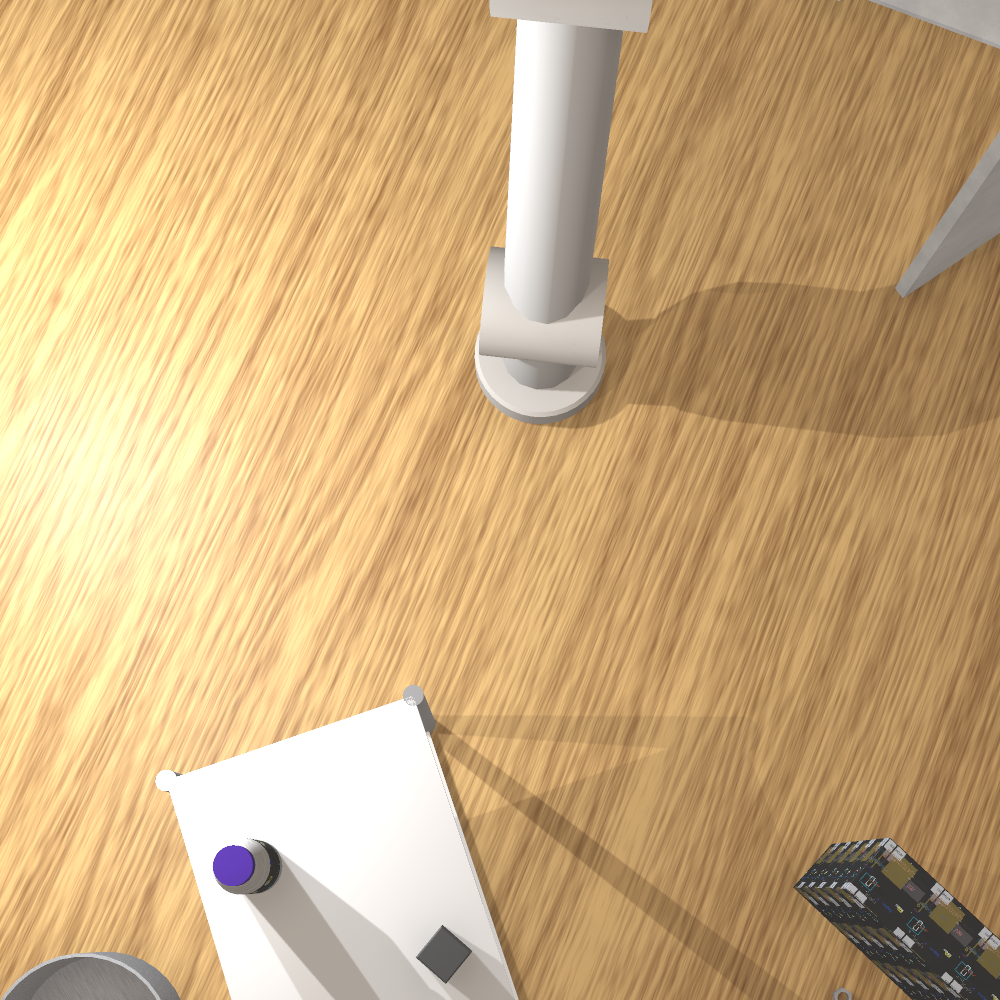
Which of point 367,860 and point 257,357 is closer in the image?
point 367,860

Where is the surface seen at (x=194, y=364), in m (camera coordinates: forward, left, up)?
(1.739, 0.319, 0.141)

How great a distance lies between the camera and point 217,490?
5.606 ft

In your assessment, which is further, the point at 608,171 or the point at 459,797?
the point at 608,171

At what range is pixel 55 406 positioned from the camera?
172.9cm

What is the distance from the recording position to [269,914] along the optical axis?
1358 millimetres

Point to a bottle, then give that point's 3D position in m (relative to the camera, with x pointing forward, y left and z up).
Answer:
[247, 866], at (1.246, 0.189, -0.274)

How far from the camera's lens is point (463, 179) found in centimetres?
178.5

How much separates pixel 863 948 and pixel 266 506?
0.728 metres

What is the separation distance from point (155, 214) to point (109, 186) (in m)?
0.060

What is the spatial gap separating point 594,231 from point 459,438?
1.146 ft

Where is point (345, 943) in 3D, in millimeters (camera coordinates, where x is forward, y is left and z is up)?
(1353, 125, -360)

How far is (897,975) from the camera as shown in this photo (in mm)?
1542

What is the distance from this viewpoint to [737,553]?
1.694 metres

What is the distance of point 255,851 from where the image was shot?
1273mm

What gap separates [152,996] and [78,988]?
2.82 inches

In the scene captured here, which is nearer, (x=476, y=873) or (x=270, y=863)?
(x=270, y=863)

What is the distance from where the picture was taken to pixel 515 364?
164.9 cm
